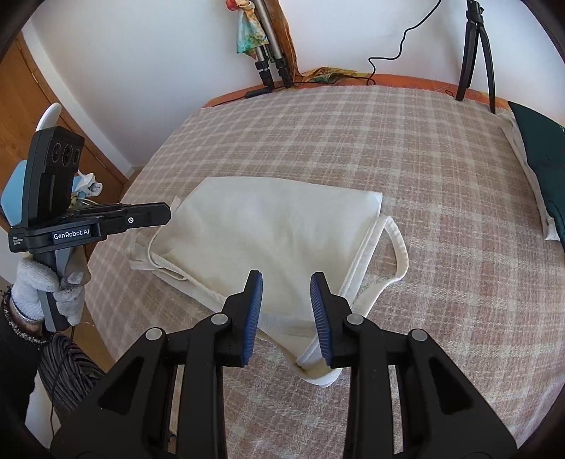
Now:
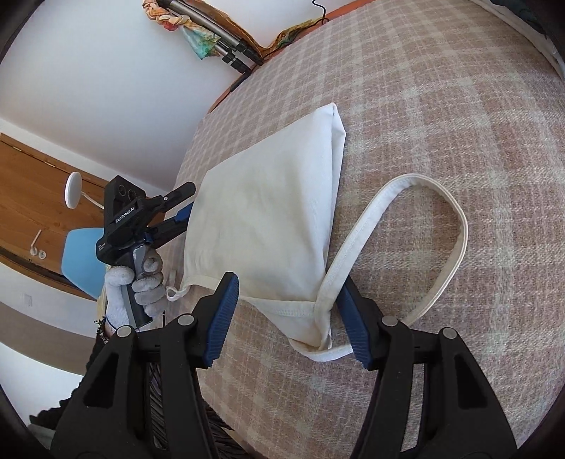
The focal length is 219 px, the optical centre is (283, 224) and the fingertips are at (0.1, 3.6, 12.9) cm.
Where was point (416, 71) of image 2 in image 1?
[445, 191]
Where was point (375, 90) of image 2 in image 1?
[408, 190]
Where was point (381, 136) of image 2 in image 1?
[405, 238]
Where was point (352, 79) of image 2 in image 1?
[391, 167]
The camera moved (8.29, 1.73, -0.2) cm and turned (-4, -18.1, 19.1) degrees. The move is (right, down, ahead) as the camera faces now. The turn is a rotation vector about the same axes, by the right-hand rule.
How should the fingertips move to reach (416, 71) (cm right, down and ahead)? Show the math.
In image 1: (445, 191)
Lens distortion: large, but it mostly cancels out here
Without the rotation = (445, 191) rotated by (4, 18.1, -19.1) degrees = (562, 73)
Disparity in x = 562 - 416 = 146 px
Pixels from centre = 562 - 283 = 279 px
Depth = (focal length × move right - pixels from centre × move ahead) / disparity = (219 × 8.29 - 279 × (-0.2)) / 146 = (1815.51 - (-55.8)) / 146 = 1871.31 / 146 = 12.8 cm
Right of the camera ≈ 11.5 cm
Down from the camera ≈ -13.3 cm
From the fingertips = (right, down, depth) - fingertips = (11.5, -13.3, 12.8) - (0.1, 3.6, 12.9) = (11.4, -16.9, -0.1) cm
Is that point where the fingertips would close? no
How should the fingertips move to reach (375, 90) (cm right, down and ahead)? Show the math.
In image 1: (408, 190)
Lens distortion: large, but it mostly cancels out here
Without the rotation = (408, 190) rotated by (4, 18.1, -19.1) degrees = (498, 97)
Disparity in x = 498 - 375 = 123 px
Pixels from centre = 498 - 283 = 215 px
Depth = (focal length × move right - pixels from centre × move ahead) / disparity = (219 × 8.29 - 215 × (-0.2)) / 123 = (1815.51 - (-43)) / 123 = 1858.51 / 123 = 15.1 cm
Right of the camera ≈ 7.9 cm
Down from the camera ≈ -11.6 cm
From the fingertips = (right, down, depth) - fingertips = (7.9, -11.6, 15.1) - (0.1, 3.6, 12.9) = (7.8, -15.2, 2.2) cm
Is that point where the fingertips would close? no
